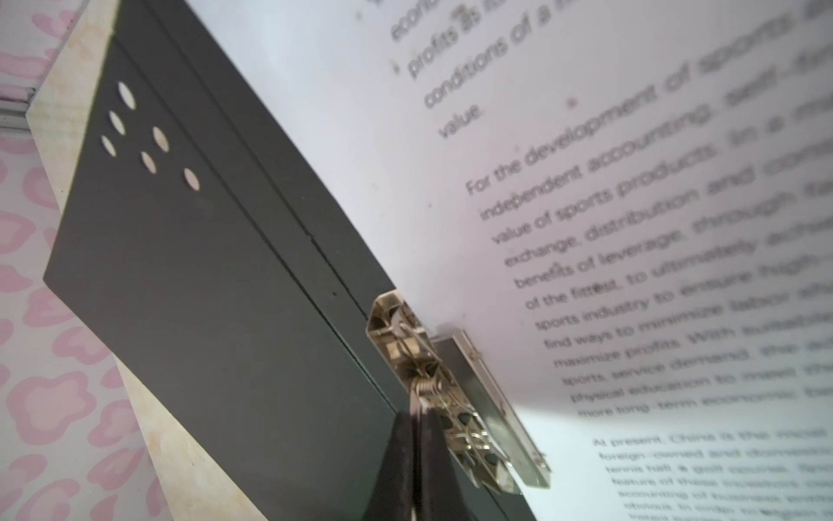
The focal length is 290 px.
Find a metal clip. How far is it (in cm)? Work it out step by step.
Location: (441, 370)
Endpoints: (387, 293), (510, 468)
Size in pixels = √((510 − 387)² + (468 − 293)²) = 214 px
Actual size ≈ 8.1 cm
Distance from the camera = focal length × actual size ÷ size in pixels = 290 × 8.1 ÷ 214 = 11.0 cm
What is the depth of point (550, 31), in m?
0.060
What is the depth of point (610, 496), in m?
0.113
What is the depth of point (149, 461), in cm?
49.3
